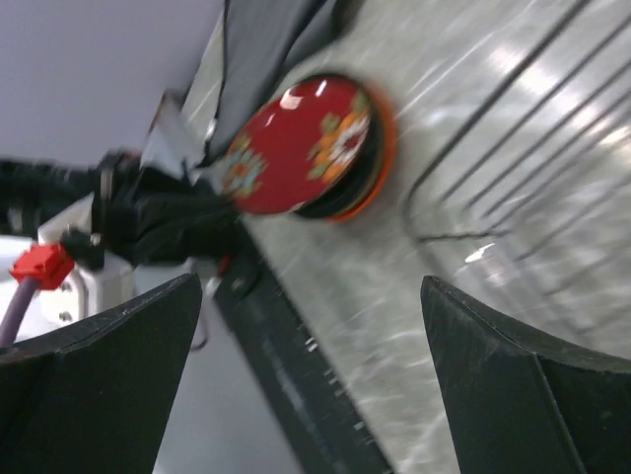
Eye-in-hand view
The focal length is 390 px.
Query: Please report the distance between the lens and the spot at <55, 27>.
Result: From where the picture was taken, the spot at <55, 27> is about 522 millimeters away.
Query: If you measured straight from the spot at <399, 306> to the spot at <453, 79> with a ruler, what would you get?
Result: The spot at <399, 306> and the spot at <453, 79> sit about 210 millimeters from each other.
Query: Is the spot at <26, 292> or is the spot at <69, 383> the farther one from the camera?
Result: Comparing the spot at <69, 383> and the spot at <26, 292>, the more distant object is the spot at <26, 292>.
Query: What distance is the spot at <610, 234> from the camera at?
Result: The spot at <610, 234> appears at a camera distance of 261 millimeters.
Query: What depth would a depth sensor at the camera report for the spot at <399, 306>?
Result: The spot at <399, 306> lies at roughly 372 millimeters from the camera.
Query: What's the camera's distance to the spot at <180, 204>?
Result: The distance between the camera and the spot at <180, 204> comes out to 306 millimeters.
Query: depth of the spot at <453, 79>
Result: The spot at <453, 79> has a depth from the camera of 335 millimeters.
